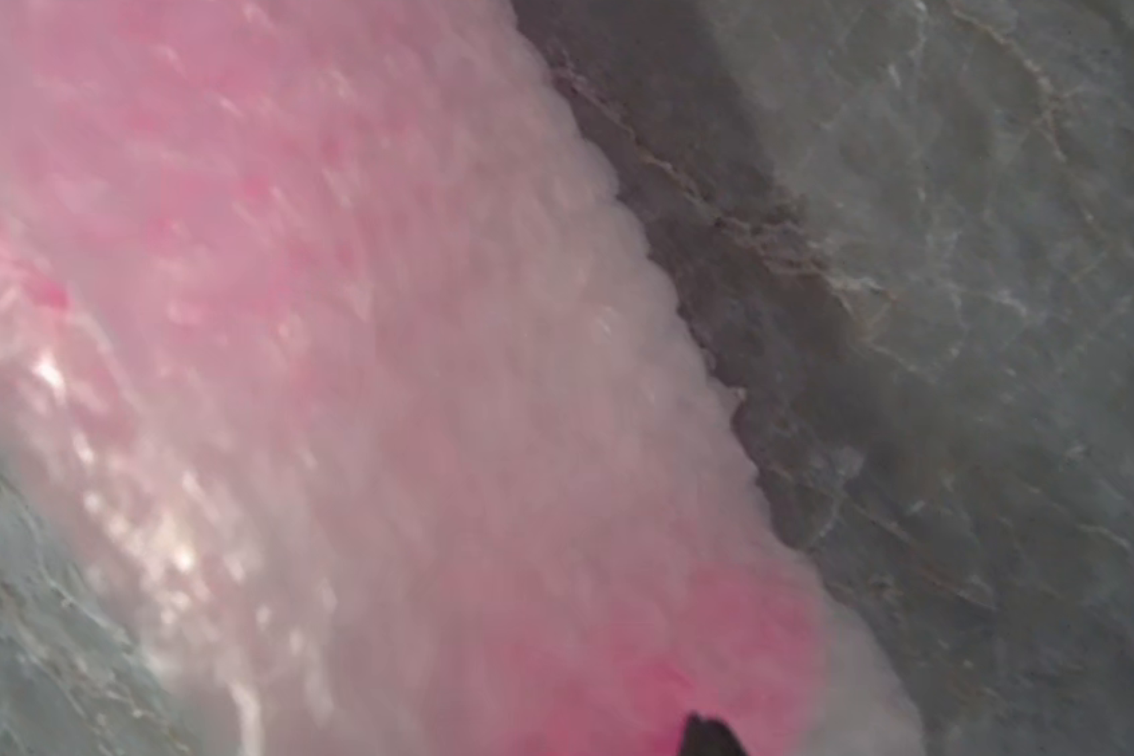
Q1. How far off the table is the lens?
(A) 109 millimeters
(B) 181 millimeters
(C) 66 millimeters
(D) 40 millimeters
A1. B

